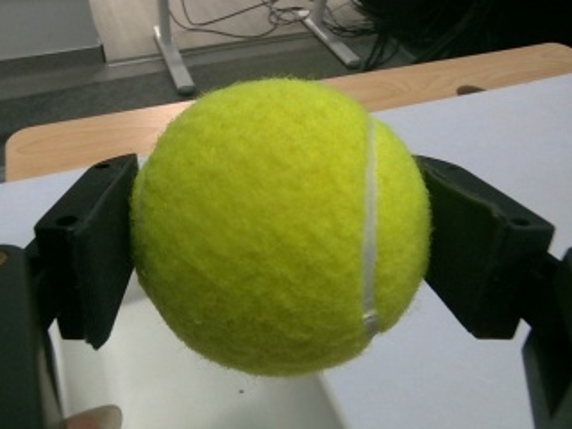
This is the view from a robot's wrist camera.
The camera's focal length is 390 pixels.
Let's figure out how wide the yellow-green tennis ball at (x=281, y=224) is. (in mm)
66 mm
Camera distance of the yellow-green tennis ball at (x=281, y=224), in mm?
70 mm
